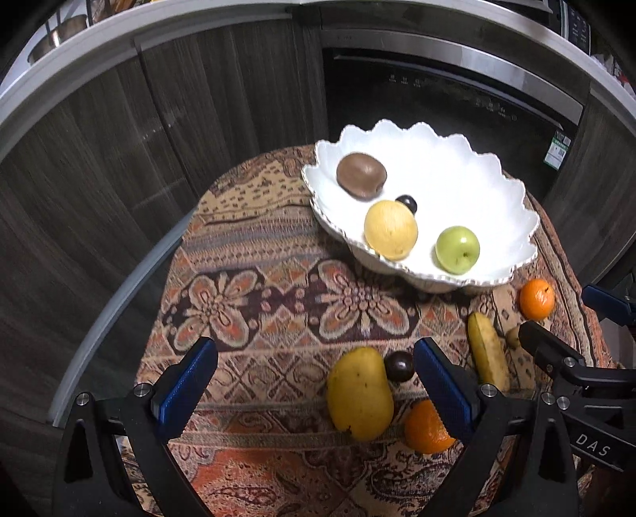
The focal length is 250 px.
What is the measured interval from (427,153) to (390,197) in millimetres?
107

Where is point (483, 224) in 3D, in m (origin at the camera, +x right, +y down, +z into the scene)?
(0.219, -0.059, 0.257)

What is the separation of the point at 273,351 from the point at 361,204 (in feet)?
0.660

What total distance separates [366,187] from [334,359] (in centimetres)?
19.7

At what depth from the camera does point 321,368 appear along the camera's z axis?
0.196m

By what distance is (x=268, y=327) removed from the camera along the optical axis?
0.221 m

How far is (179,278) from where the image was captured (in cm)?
26.2

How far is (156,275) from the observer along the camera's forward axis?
15.15 inches

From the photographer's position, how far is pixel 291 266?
0.846 feet

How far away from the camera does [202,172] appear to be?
39.0 cm

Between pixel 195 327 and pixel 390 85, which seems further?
pixel 390 85

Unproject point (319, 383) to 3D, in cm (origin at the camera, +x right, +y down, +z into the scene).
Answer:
(0.4, 9.5, 18.9)

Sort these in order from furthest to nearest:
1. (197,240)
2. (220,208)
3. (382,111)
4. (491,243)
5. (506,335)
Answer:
(382,111) > (220,208) > (197,240) > (491,243) > (506,335)

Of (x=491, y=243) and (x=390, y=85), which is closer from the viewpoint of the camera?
(x=491, y=243)

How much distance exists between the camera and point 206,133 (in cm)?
35.1

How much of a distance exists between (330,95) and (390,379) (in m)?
0.619

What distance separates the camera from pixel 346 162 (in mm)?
276

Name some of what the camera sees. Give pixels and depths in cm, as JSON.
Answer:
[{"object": "yellow round fruit", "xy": [390, 230], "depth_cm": 21.2}, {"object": "black built-in appliance", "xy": [437, 99], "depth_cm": 37.2}, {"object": "white scalloped bowl", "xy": [493, 191], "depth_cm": 25.6}, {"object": "brown kiwi", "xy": [361, 175], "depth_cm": 27.1}, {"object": "yellow mango", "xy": [359, 392], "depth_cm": 15.5}, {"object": "green apple", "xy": [456, 250], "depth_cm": 20.6}]
